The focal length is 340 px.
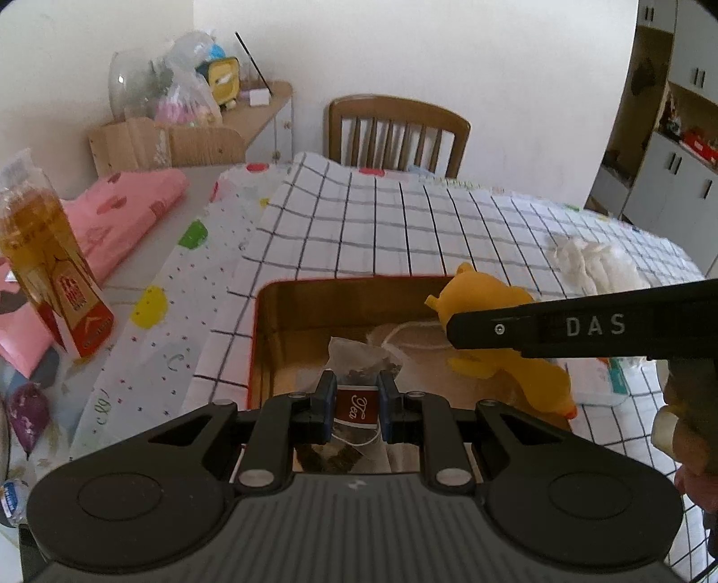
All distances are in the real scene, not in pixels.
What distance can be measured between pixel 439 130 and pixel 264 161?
57.3 centimetres

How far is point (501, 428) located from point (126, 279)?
372 mm

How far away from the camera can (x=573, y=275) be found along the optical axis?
1.176 feet

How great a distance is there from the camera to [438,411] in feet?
0.296

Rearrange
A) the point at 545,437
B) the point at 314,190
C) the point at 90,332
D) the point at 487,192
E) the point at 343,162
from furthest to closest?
the point at 343,162
the point at 487,192
the point at 314,190
the point at 90,332
the point at 545,437

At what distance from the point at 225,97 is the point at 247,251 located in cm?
65.9

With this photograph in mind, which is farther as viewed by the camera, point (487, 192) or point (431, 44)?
point (431, 44)

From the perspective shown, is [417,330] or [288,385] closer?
[288,385]

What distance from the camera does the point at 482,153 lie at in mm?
1116

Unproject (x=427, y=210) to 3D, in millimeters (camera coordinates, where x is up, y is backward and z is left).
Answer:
(121, -442, -98)

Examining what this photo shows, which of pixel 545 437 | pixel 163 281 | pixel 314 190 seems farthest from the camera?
pixel 314 190

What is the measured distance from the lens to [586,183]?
1.160m

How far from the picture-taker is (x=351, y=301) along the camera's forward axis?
0.252 m

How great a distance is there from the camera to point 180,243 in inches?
13.80

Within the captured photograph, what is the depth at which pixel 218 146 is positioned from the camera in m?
0.510

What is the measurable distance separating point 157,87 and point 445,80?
35.09 inches

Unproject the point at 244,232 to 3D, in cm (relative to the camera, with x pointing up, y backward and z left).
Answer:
(7.9, -37.8, 13.1)

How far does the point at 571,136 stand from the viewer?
3.353 ft

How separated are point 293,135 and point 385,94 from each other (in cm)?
34.8

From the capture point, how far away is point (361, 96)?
919 mm

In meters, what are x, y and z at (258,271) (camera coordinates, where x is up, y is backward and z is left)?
(0.027, -0.325, 0.097)

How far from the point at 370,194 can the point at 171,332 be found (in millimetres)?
320

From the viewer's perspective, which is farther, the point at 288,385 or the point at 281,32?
the point at 281,32
